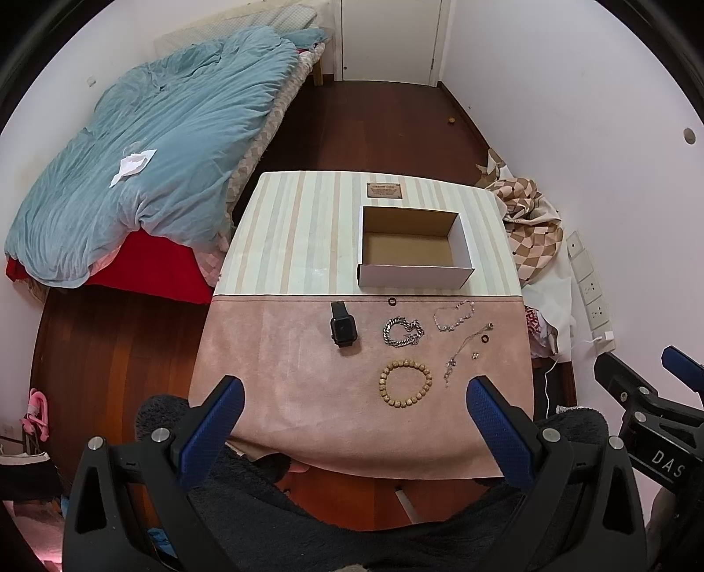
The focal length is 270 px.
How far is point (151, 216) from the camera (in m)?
0.406
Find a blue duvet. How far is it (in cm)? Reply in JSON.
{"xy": [154, 154], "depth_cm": 39.9}
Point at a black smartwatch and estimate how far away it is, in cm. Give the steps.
Pixel: (342, 328)
Edge pixels: (337, 300), (346, 346)
Apparent span = √((346 - 337)² + (346 - 300)²) = 47 px
Real span ≈ 7.1 cm
Depth = focal length · real span / apparent span = 270 · 7.1 / 47 = 40.8 cm
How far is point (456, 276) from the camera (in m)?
0.407
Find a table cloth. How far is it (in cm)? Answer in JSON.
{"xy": [308, 396], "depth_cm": 37.4}
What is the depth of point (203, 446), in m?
0.072
